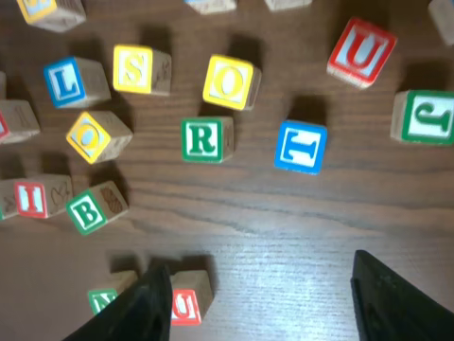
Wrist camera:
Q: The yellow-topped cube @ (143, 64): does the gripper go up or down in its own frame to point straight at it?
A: Up
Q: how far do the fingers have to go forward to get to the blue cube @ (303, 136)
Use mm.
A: Approximately 116 millimetres
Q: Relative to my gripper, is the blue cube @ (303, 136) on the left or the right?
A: Right
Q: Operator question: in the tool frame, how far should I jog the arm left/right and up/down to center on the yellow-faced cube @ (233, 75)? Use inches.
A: 0.5 inches left, 1.7 inches up
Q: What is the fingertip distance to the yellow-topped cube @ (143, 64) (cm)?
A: Approximately 17.4 centimetres
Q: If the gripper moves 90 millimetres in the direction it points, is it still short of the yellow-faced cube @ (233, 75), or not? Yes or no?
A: Yes
